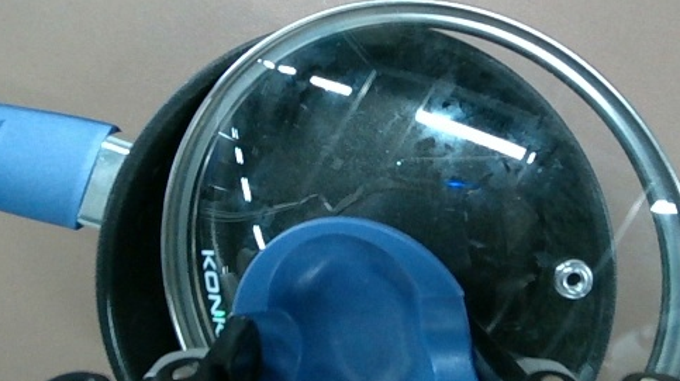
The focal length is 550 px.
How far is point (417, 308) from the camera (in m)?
0.13
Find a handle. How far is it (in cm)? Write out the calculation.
Position in the image: (11, 159)
Edge pixels: (2, 209), (28, 109)
Size in the image = √((28 − 2)² + (209 − 109)²) = 103 px
Actual size ≈ 3.5 cm
Depth = focal length × actual size ÷ size in the image = 550 × 3.5 ÷ 103 = 18.7 cm
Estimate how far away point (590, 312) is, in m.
0.17
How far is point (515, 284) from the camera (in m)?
0.18
